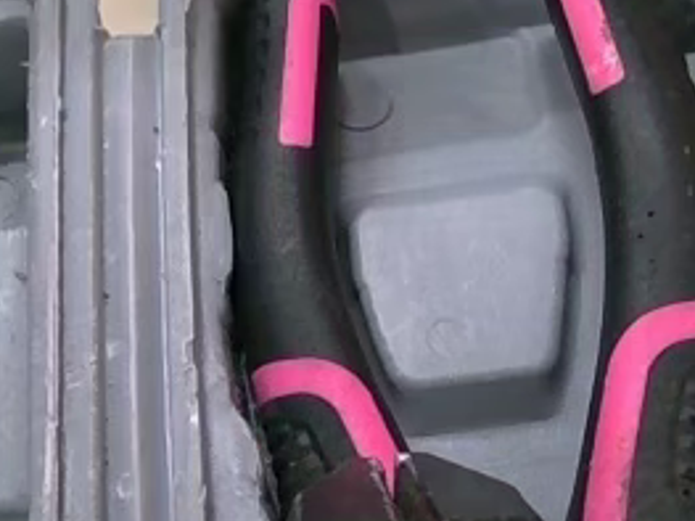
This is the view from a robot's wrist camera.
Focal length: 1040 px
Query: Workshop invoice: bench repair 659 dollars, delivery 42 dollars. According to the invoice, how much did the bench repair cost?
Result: 659 dollars
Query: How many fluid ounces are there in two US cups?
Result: Two US cups hold 16 US fluid ounces.
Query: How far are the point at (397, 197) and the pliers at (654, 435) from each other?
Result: Roughly 0.042 m.
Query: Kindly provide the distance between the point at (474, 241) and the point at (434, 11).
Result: Roughly 0.035 m in a straight line.
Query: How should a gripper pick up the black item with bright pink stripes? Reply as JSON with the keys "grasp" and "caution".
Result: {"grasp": "Close the gripper across one of the black curved sections", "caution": "Avoid knocking the grey moulded surface underneath"}
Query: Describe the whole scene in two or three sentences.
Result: Two curved black sections with bright pink stripes lie over a grey moulded surface. A raised block with rounded corners shows in the gap between them. Long grey ridges run up the left side, and dark gripper-like parts poke in at the bottom.
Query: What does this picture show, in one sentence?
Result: It is a close-up of curved black parts with pink stripes resting on a grey moulded surface.
